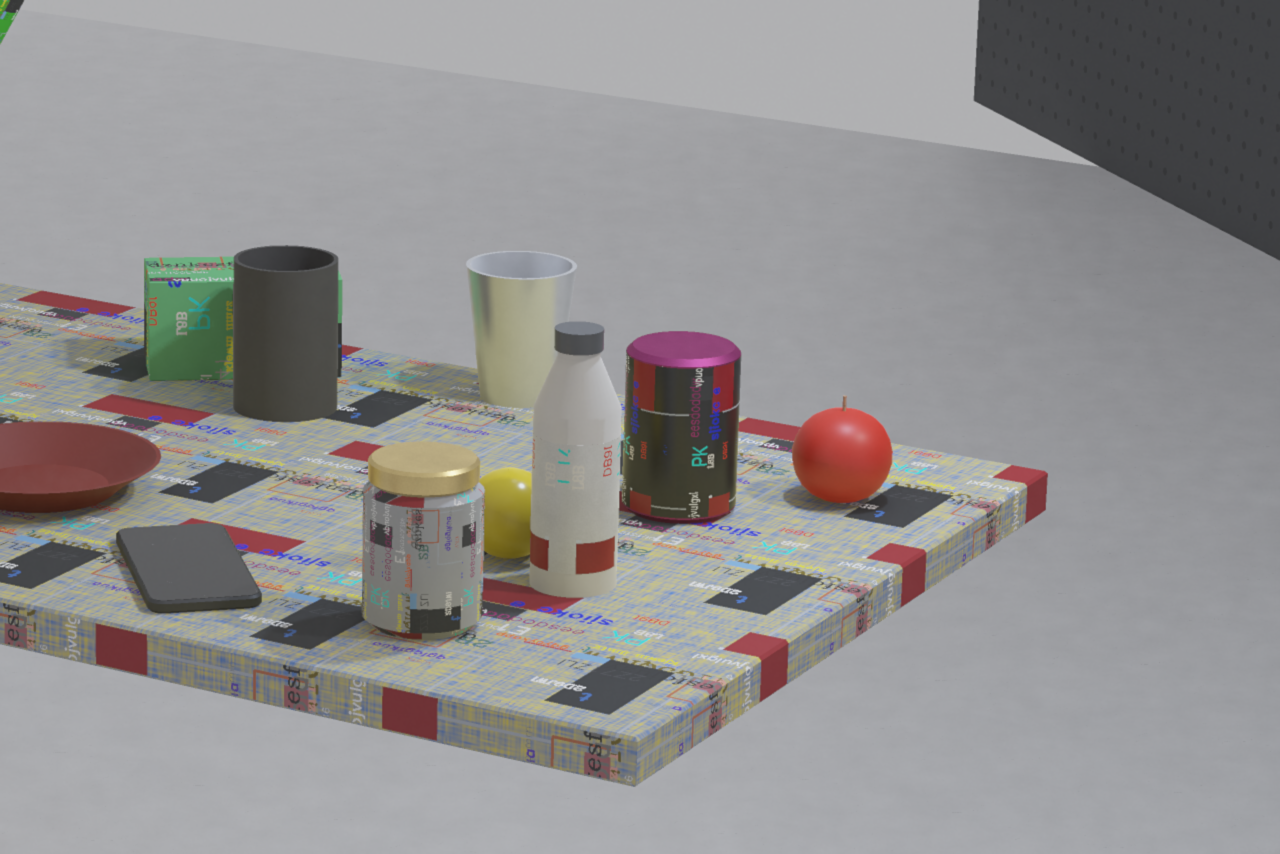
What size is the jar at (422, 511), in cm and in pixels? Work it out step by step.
Real span ~ 11.8 cm
Edge pixels: (421, 639), (424, 441)
Span in pixels = sqrt((424 - 421)**2 + (639 - 441)**2) = 198 px
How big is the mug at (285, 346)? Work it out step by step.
Real span ~ 12.8 cm
Edge pixels: (285, 245), (285, 421)
Span in pixels = 421 - 245 = 176 px
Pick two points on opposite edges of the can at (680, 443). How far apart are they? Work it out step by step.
Real span ~ 12.5 cm
Edge pixels: (678, 523), (684, 331)
Span in pixels = sqrt((684 - 678)**2 + (523 - 331)**2) = 192 px
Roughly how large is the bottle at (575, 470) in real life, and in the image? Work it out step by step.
Real span ~ 16.9 cm
Edge pixels: (572, 597), (579, 321)
Span in pixels = sqrt((579 - 572)**2 + (597 - 321)**2) = 276 px
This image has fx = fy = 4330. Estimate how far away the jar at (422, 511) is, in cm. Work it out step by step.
Distance from the camera = focal length * real span / span in pixels = 4330 * 11.8 / 198 = 258.1 cm
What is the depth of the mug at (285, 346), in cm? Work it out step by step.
Distance from the camera = focal length * real span / span in pixels = 4330 * 12.8 / 176 = 314.9 cm
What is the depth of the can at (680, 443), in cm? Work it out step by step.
Distance from the camera = focal length * real span / span in pixels = 4330 * 12.5 / 192 = 281.9 cm
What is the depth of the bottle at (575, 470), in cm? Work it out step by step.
Distance from the camera = focal length * real span / span in pixels = 4330 * 16.9 / 276 = 265.1 cm
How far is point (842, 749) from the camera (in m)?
4.719
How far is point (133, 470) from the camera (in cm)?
281.2
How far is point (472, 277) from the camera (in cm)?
299.8
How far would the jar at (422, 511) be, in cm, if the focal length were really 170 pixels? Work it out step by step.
Distance from the camera = focal length * real span / span in pixels = 170 * 11.8 / 198 = 10.1 cm
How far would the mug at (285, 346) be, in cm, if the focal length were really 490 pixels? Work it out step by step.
Distance from the camera = focal length * real span / span in pixels = 490 * 12.8 / 176 = 35.6 cm
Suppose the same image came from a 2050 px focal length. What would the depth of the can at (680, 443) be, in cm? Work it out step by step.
Distance from the camera = focal length * real span / span in pixels = 2050 * 12.5 / 192 = 133.5 cm
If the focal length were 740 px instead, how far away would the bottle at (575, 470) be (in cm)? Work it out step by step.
Distance from the camera = focal length * real span / span in pixels = 740 * 16.9 / 276 = 45.3 cm
